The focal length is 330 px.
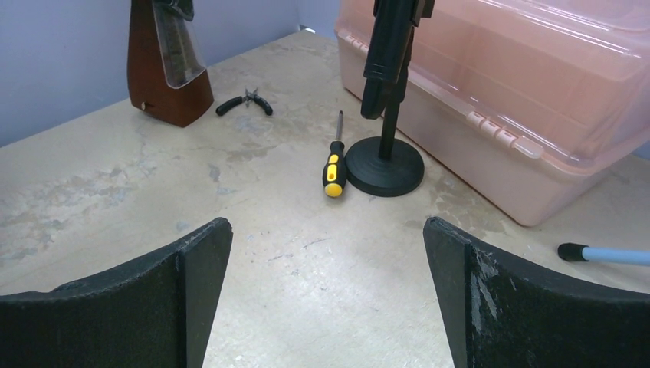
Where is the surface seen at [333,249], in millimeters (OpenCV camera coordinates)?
(3, 67, 370)

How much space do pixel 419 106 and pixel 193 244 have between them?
1.275 ft

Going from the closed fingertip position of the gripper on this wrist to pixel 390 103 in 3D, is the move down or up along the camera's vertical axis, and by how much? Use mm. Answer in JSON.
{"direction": "up", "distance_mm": 113}

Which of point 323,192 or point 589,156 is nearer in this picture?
point 589,156

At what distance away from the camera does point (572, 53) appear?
0.899 feet

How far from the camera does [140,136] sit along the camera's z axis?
514mm

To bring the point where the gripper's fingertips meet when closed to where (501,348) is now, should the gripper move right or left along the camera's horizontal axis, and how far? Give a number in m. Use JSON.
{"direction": "right", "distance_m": 0.045}

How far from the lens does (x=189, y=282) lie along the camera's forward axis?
0.343 ft

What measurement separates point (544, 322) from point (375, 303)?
0.274 metres

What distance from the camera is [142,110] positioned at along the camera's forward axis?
1.740 feet

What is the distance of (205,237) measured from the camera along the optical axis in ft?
0.390

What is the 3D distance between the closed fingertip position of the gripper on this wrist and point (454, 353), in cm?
7.0

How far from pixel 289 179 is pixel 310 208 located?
0.196 feet

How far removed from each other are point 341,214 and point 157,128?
34.0cm

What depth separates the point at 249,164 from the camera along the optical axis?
46.8 centimetres

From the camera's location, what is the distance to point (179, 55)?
0.472m

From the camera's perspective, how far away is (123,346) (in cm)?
7.3

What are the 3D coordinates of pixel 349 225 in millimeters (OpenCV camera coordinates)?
(22, 42, 394)

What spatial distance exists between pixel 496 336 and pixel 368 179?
343mm

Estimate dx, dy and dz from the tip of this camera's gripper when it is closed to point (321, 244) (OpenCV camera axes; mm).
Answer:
(-9, 47, 225)

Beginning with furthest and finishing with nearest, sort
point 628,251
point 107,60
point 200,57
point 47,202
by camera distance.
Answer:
point 107,60
point 200,57
point 47,202
point 628,251

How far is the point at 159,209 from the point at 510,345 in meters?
0.420

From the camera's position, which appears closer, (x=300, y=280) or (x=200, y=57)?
(x=300, y=280)

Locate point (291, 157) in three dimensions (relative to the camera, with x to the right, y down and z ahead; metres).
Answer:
(-0.057, -0.046, 0.478)

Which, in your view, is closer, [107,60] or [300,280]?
[300,280]

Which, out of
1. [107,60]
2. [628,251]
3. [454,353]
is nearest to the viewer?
[454,353]

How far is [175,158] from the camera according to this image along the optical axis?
1.571ft
